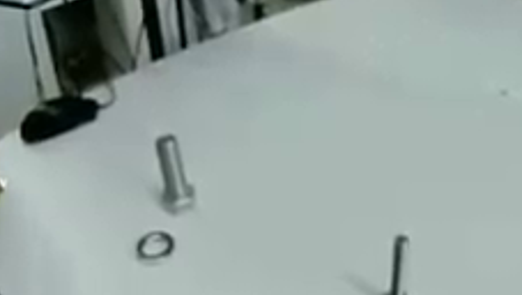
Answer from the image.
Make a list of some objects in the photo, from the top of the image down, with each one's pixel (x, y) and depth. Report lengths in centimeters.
- black computer mouse: [51, 118]; 52.9 cm
- metal bolt: [178, 192]; 40.7 cm
- metal ring: [157, 245]; 37.9 cm

